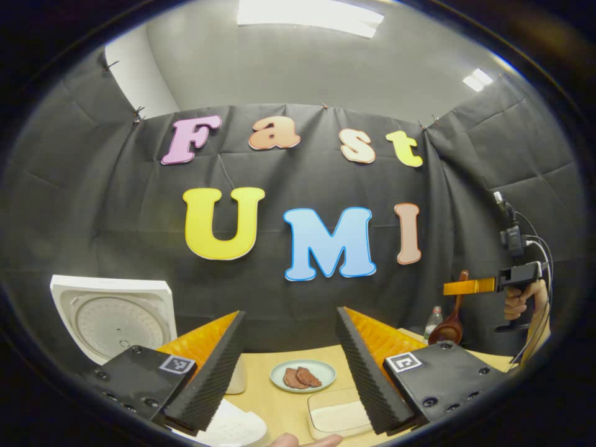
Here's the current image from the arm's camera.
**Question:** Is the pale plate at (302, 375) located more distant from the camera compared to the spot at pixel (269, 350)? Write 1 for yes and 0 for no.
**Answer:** 0

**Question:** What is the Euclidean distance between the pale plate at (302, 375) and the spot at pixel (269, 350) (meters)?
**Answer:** 0.244 meters

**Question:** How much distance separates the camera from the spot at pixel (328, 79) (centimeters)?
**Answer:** 171.9 centimeters

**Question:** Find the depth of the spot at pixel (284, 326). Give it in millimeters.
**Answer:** 706 millimeters

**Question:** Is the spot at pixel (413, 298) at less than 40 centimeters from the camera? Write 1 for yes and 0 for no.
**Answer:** 0

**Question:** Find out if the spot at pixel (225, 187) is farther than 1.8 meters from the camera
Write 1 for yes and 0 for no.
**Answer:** 0

